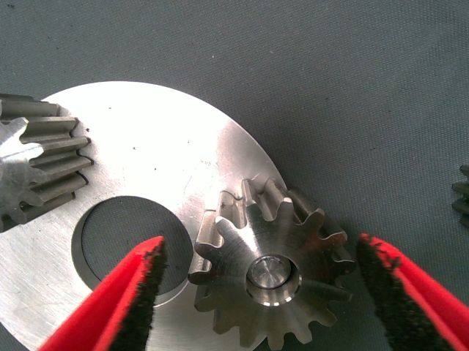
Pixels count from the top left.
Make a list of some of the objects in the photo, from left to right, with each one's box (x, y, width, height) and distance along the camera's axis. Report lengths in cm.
silver metal gear: [0, 94, 92, 138], 8.8 cm
round metal plate: [0, 82, 282, 269], 10.8 cm
silver metal gear: [189, 179, 166, 171], 8.7 cm

